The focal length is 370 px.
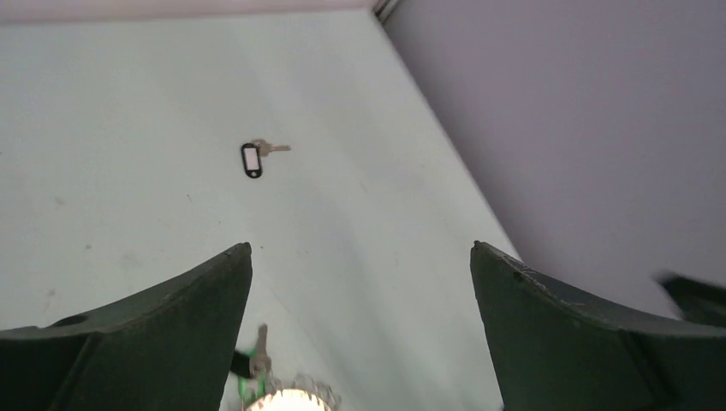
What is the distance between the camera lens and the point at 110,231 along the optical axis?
35.5cm

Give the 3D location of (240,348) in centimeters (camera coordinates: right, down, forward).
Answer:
(-13.0, 14.8, 38.1)

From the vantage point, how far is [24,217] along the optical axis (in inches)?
12.74

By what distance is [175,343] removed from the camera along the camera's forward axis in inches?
3.48

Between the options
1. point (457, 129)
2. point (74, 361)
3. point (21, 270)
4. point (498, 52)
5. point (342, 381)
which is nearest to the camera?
point (74, 361)

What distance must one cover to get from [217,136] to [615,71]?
57.0cm

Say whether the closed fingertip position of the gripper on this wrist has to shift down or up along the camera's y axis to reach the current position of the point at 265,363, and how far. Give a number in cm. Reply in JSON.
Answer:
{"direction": "down", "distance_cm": 14.8}

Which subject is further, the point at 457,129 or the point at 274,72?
the point at 457,129

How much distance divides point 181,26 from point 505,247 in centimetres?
62.0

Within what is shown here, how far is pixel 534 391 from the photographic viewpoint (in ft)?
0.31

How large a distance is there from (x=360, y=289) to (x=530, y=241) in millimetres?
415

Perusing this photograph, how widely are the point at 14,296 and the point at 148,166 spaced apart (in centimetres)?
16.0

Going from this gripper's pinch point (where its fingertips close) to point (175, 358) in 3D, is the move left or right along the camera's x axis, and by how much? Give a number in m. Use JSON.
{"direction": "left", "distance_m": 0.044}

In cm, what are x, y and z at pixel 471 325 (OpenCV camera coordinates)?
(16.2, 18.4, 56.5)

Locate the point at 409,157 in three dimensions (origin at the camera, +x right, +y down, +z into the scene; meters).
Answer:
(0.074, -0.081, 0.622)

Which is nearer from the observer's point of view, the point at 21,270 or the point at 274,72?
the point at 21,270

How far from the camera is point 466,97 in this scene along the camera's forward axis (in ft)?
2.34

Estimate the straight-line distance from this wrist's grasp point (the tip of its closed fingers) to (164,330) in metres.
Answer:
0.08

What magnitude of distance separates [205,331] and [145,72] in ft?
1.42

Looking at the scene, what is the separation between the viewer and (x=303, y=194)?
485 mm

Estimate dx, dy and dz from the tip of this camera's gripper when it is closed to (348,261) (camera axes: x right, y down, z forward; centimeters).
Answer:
(-2.1, 5.4, 33.8)

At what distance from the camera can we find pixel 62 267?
1.067 ft

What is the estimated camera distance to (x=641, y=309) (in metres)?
0.63

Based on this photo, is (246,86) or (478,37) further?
(478,37)

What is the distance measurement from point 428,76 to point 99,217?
2.037ft

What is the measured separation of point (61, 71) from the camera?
0.38m

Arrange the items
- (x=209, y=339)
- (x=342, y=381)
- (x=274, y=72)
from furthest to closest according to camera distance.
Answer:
(x=274, y=72) > (x=342, y=381) > (x=209, y=339)
